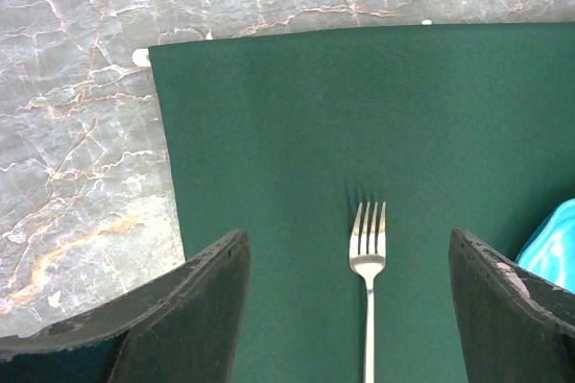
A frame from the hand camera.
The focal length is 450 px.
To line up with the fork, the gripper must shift right.
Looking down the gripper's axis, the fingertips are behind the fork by 4.0 in.
